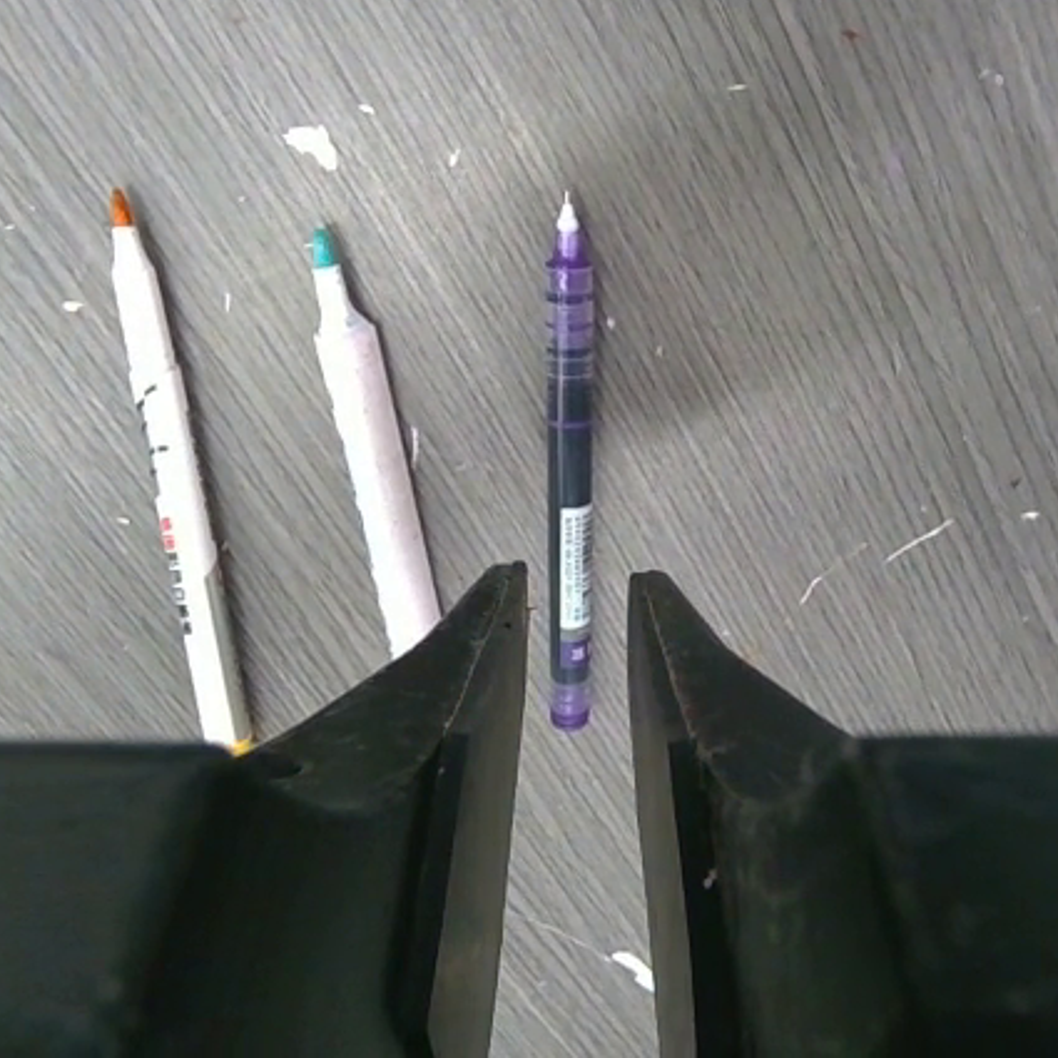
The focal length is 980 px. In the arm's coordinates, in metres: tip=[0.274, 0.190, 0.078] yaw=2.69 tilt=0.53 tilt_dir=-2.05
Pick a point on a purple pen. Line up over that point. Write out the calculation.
Purple pen: pixel (566, 272)
Going straight down, the gripper lands at: (574, 459)
Offset right in the picture ≈ -0.001 m
Offset up in the picture ≈ 0.039 m
Picture right, in the arm's axes = (cos(yaw), sin(yaw)) = (cos(2.69), sin(2.69)) = (-0.900, 0.436)
Picture up, in the arm's axes = (-sin(yaw), cos(yaw)) = (-0.436, -0.900)
Move = offset right × picture right + offset up × picture up = -0.001 × (-0.900, 0.436) + 0.039 × (-0.436, -0.900) = (-0.016, -0.036) m
Goal = tip + move = (0.274, 0.190) + (-0.016, -0.036) = (0.258, 0.154) m
Length of the move = √((-0.016)² + (-0.036)²) = 0.039 m
Lined up before the move (within 0.02 m)? 0.039 ≥ 0.02, so no
